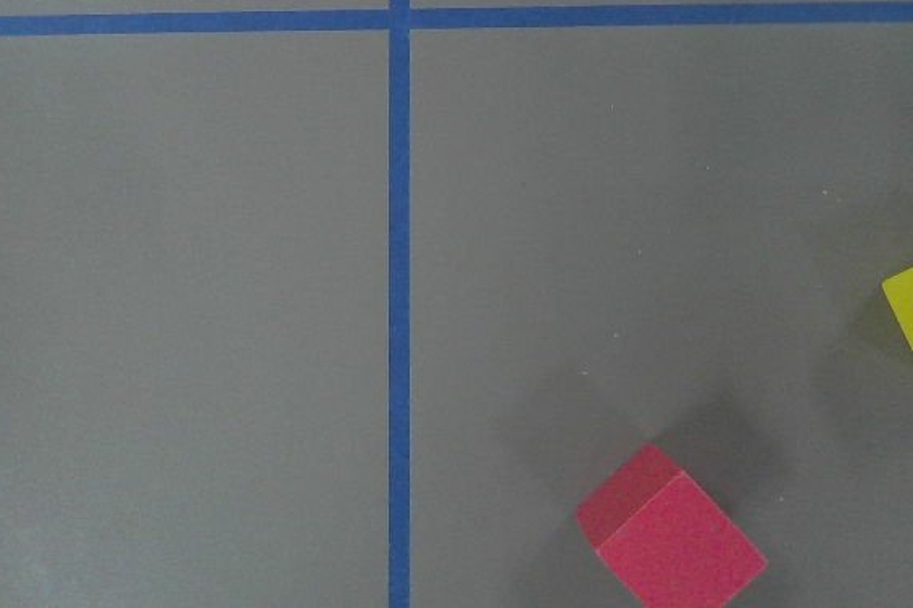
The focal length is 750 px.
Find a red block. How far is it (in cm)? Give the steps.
Position in the image: (660, 534)
Opposite edges: (624, 581), (710, 500)
Size in pixels = sqrt((710 - 624)^2 + (581 - 500)^2) = 118 px
True size ≈ 4.7 cm
Depth = focal length * true size / size in pixels = 750 * 4.7 / 118 = 29.9 cm
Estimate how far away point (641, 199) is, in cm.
35.6
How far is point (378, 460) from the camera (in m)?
0.360
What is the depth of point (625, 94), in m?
0.358
